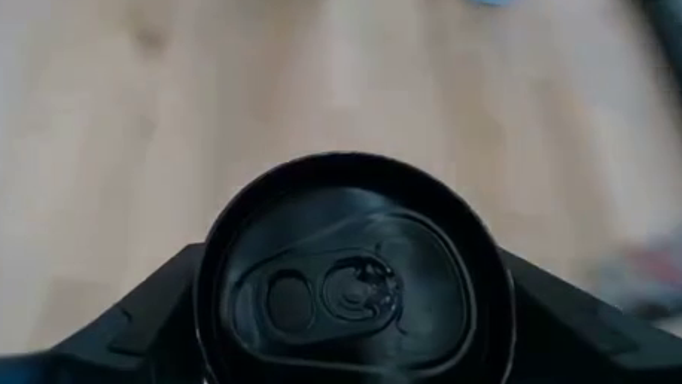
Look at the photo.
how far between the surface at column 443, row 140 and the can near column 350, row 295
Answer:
13.8 inches.
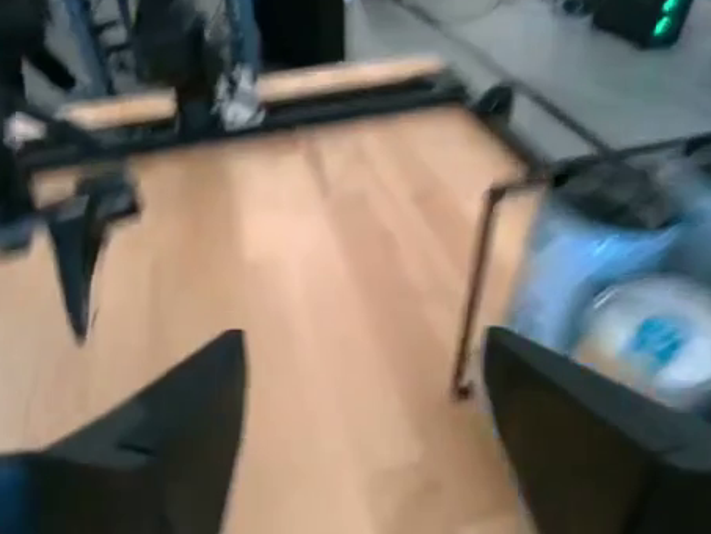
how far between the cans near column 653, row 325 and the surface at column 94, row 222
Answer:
11.8 inches.
